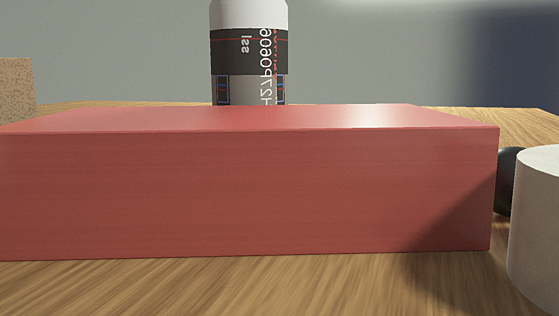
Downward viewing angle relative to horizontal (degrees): 11
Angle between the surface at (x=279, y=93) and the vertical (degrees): 0
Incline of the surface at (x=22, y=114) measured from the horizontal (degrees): 90
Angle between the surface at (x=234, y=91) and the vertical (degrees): 0
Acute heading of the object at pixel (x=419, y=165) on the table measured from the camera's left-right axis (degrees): 2
